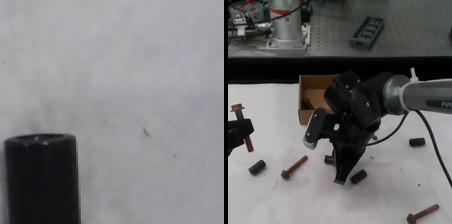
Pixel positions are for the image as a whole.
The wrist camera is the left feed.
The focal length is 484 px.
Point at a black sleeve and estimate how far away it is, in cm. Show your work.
Pixel: (40, 199)
Edge pixels: (8, 211), (79, 207)
Size in the image = sqrt((79 - 8)**2 + (211 - 207)**2) = 71 px
Real size ~ 1.7 cm
Depth = focal length * real size / size in the image = 484 * 1.7 / 71 = 11.6 cm
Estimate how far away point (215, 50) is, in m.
0.130
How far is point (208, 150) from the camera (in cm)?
13.3
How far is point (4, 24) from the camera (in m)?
0.119
